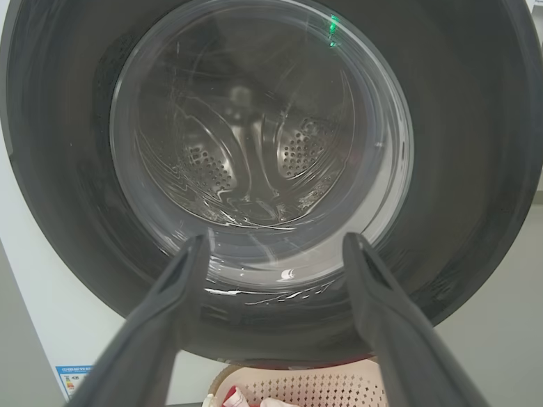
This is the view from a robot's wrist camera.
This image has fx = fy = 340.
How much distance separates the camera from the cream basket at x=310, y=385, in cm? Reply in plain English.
The cream basket at x=310, y=385 appears at a camera distance of 56.9 centimeters.
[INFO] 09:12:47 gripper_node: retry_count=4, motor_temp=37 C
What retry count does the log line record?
The log line records a retry count of 4.
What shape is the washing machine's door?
Round
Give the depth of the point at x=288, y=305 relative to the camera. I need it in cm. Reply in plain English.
From the viewpoint of this photo, the point at x=288, y=305 is 44.2 centimeters away.
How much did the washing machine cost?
The photo can't show what the washing machine cost.
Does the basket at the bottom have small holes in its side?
Yes, it does.
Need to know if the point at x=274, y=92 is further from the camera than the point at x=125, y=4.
Yep
